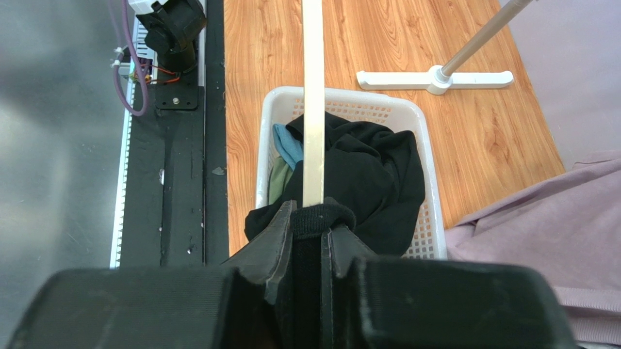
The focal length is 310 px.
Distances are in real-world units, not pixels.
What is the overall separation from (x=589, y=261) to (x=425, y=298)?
1.221 ft

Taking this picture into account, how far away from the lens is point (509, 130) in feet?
2.218

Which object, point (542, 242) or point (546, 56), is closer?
point (542, 242)

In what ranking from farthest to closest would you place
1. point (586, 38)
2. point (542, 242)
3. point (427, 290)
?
1. point (586, 38)
2. point (542, 242)
3. point (427, 290)

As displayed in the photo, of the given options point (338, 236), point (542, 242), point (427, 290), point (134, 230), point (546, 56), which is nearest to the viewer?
point (427, 290)

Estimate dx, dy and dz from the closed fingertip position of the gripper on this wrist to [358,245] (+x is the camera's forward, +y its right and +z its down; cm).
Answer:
(-5.7, 1.6, 0.4)

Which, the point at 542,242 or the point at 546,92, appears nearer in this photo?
the point at 542,242

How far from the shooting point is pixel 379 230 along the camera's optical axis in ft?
1.288

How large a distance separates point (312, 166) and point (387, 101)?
430mm

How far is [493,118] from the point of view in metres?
0.679

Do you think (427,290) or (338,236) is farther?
(338,236)

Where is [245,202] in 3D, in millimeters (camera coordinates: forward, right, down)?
(520, -101, 49)

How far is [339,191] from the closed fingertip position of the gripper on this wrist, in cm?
24.2

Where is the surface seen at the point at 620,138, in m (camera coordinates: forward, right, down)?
(0.569, 0.575, -0.063)

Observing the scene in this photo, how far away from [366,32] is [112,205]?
0.608 meters

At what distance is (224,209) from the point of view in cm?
51.4

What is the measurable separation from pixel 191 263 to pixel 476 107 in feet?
2.133

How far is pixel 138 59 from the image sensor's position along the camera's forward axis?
0.550 metres

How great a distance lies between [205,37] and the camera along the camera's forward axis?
2.029ft

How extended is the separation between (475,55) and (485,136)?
21.8 centimetres

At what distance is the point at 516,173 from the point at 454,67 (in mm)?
255

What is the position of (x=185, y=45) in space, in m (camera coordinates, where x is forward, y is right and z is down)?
(0.478, -0.187, -0.197)

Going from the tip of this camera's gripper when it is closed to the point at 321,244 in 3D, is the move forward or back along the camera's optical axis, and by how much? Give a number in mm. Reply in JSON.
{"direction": "back", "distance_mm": 54}

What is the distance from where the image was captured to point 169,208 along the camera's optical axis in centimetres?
49.0

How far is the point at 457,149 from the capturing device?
634 millimetres

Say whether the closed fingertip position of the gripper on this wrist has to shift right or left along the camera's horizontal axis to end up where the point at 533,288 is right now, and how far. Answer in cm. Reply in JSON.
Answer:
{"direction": "right", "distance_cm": 2.4}

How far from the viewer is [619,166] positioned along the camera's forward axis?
1.207ft
